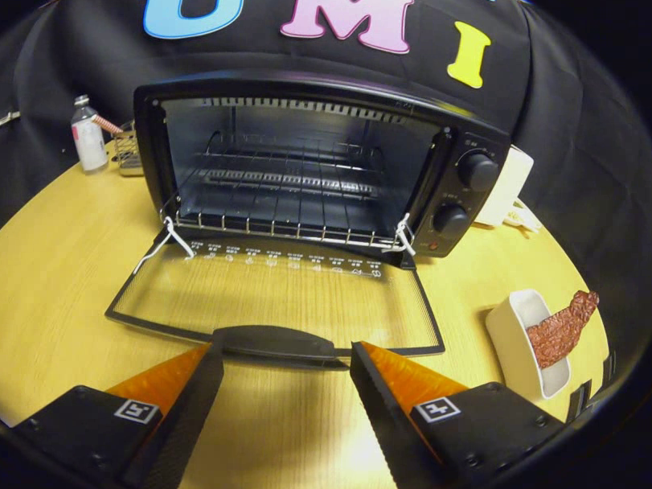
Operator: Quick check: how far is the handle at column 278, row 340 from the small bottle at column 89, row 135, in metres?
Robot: 0.501 m
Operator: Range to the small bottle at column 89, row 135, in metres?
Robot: 0.284 m
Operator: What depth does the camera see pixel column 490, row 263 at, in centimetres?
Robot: 32.6 cm
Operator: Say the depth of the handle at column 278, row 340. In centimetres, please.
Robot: 16.5 cm
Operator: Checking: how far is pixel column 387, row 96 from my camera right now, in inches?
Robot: 6.3 in
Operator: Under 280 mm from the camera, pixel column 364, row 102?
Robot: yes
